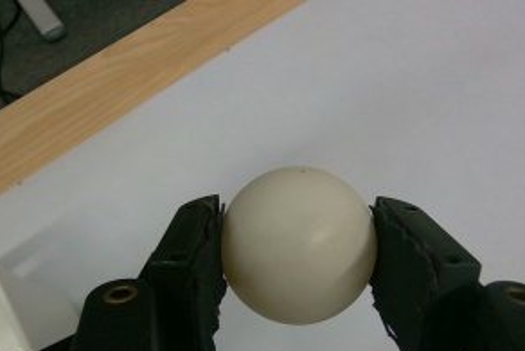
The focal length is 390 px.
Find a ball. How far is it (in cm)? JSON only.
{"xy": [299, 238], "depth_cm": 8.8}
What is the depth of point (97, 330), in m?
0.061
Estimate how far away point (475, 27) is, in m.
0.335
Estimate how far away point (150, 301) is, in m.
0.068
